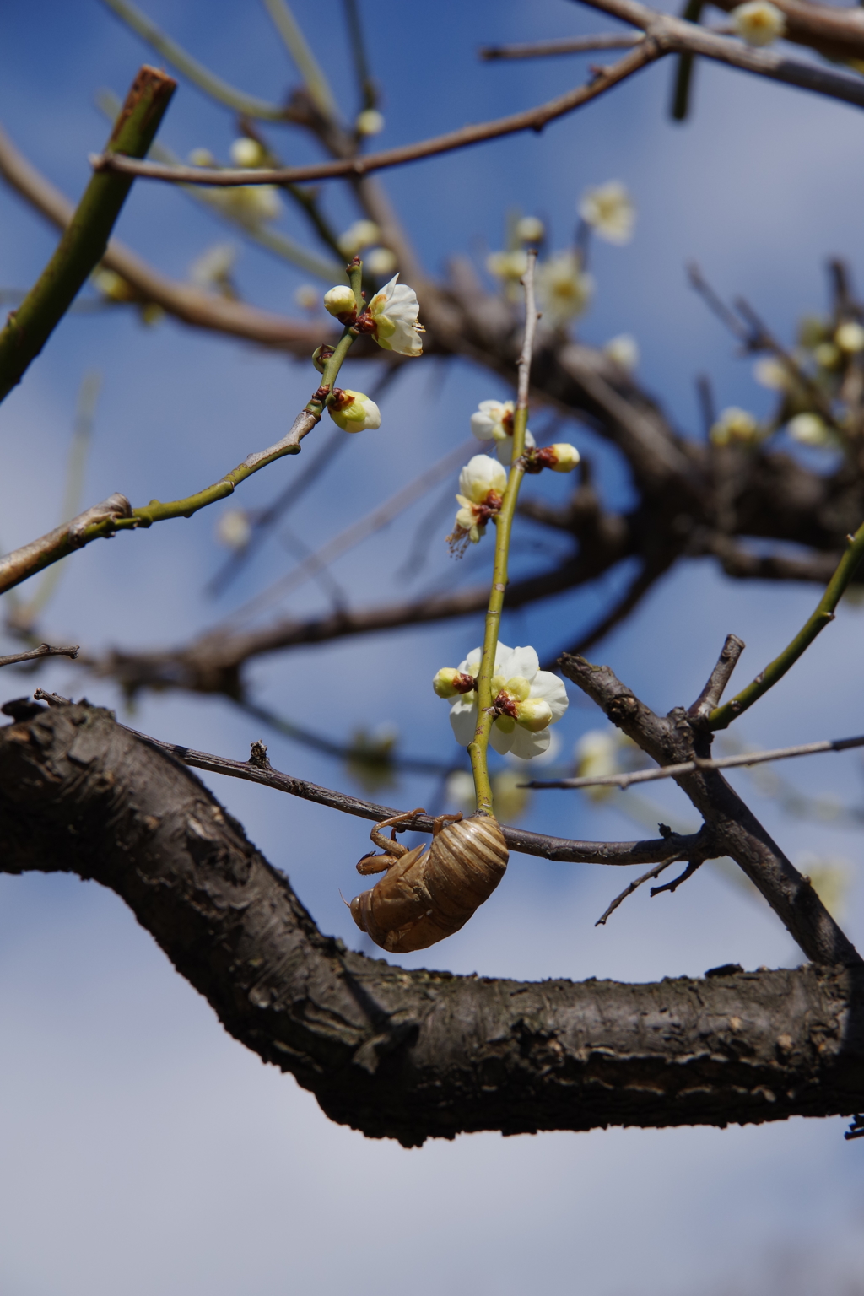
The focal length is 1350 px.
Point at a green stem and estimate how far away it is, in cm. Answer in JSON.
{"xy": [503, 561], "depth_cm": 23.7}
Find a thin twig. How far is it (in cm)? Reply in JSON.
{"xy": [407, 150], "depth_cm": 26.8}
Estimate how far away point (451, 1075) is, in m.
0.213
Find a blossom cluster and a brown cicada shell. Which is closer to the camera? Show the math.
Blossom cluster: at (510, 700), depth ≈ 23.1 cm
Brown cicada shell: at (429, 882), depth ≈ 20.7 cm
Depths: 20.7 < 23.1
Closer: brown cicada shell
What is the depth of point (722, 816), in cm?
23.4
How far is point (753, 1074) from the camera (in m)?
0.218
